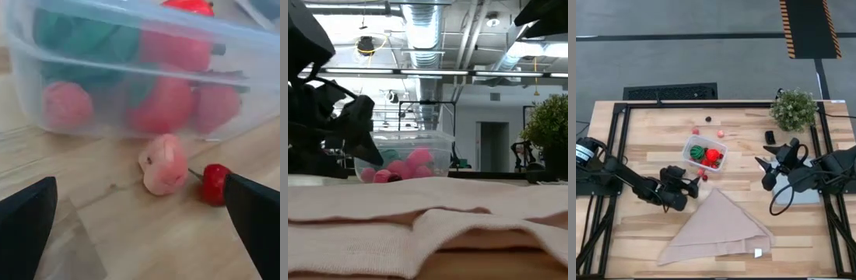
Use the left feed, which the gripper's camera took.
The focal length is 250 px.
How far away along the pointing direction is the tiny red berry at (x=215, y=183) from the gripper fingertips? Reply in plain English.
In the gripper's forward direction, the gap from the tips to the tiny red berry at (x=215, y=183) measures 23 mm.
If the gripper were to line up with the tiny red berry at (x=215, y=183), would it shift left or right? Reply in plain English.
To line up with the tiny red berry at (x=215, y=183), the gripper must shift right.
